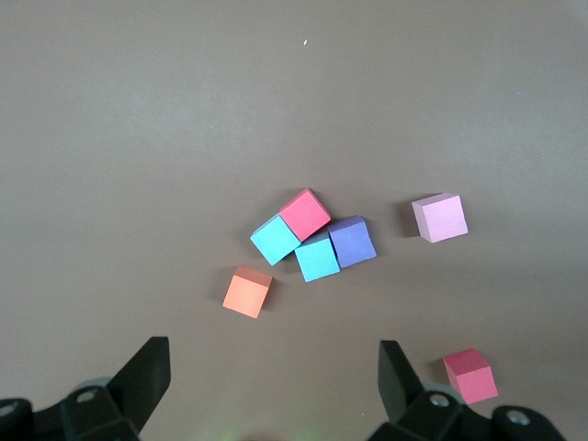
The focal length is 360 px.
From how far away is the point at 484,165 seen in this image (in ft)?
1.98

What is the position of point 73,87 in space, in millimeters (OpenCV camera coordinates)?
(-378, -232, 598)

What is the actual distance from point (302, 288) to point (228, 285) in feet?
0.45

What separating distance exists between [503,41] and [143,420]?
27.25 inches

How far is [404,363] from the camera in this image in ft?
0.43

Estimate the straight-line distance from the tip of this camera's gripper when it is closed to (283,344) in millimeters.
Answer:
533

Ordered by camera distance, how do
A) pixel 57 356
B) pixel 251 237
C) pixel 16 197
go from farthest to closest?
1. pixel 57 356
2. pixel 16 197
3. pixel 251 237

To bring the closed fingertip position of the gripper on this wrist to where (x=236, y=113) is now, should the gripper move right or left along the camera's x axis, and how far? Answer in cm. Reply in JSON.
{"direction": "left", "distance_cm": 9.1}

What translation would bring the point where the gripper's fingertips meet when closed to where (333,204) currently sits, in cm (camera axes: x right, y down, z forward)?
(7.5, -9.7, 45.9)

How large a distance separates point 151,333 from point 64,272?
19.5 cm

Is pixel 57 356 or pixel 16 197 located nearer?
pixel 16 197

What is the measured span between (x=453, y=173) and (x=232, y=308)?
44.0 centimetres

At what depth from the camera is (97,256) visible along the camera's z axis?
64.9 centimetres

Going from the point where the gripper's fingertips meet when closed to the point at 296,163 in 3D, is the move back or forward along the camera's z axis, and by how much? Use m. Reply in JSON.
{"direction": "forward", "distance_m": 0.448}

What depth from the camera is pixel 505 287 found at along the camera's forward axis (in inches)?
25.21

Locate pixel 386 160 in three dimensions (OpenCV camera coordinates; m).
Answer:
(0.153, -0.109, 0.607)

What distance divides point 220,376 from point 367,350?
0.941ft

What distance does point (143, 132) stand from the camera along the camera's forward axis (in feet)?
2.00

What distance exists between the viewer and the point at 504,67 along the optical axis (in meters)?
0.57

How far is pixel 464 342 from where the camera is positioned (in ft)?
2.17

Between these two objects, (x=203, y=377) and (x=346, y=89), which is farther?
(x=203, y=377)

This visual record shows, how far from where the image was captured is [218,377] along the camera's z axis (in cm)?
68.7

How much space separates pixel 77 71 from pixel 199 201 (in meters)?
0.30

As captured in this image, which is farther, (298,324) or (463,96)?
(298,324)

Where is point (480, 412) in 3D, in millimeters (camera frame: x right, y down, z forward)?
(357, 364, 685)

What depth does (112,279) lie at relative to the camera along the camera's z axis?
657mm

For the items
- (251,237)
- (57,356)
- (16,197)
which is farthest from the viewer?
(57,356)
